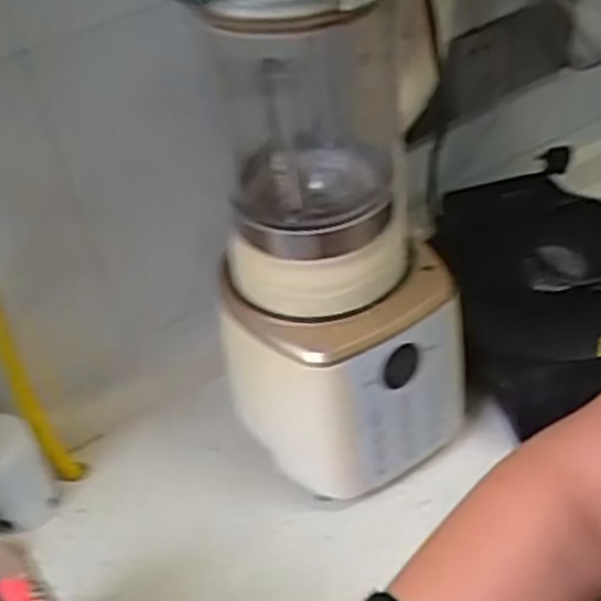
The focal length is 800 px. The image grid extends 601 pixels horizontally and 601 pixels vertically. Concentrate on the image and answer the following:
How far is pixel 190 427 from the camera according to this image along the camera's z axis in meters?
0.837

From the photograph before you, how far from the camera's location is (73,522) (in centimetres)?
76.0

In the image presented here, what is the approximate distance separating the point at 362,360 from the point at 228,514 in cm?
22.4

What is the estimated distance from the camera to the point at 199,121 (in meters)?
0.679

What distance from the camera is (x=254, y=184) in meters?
0.672

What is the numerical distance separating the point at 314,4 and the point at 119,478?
0.494 meters

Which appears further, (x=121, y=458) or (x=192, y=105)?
(x=121, y=458)

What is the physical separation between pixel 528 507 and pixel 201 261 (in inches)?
19.82

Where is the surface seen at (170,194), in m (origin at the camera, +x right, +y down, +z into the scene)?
(-0.120, -0.094, 0.762)

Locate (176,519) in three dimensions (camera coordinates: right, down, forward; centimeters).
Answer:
(-12.0, 21.3, 75.3)

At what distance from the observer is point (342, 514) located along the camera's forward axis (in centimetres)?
73.3

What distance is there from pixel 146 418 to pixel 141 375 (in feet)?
0.154

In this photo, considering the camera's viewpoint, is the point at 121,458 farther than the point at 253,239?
Yes

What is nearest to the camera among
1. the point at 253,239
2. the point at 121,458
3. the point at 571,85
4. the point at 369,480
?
the point at 253,239

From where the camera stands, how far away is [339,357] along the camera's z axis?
636 mm

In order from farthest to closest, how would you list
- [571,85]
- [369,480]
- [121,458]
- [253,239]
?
[571,85]
[121,458]
[369,480]
[253,239]

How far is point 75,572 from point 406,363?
14.52 inches

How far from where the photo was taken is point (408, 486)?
2.410 feet

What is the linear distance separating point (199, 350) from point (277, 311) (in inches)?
8.08

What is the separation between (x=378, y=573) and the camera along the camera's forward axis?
69.1 centimetres

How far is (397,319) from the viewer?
0.646 meters

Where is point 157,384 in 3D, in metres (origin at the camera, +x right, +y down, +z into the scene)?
(-0.153, 0.091, 0.848)

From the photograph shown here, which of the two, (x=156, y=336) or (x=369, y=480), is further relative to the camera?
(x=156, y=336)
